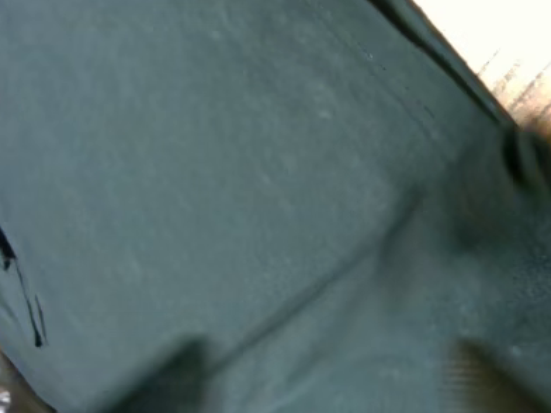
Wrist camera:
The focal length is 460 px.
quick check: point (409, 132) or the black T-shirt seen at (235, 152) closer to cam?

point (409, 132)

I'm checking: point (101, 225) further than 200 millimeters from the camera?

yes

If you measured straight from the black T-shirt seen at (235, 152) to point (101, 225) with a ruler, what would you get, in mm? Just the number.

144

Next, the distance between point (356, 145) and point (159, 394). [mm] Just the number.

99

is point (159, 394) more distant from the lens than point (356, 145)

no

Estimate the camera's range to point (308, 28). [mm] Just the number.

138

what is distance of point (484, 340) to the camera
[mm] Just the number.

145

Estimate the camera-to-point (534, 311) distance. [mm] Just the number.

129

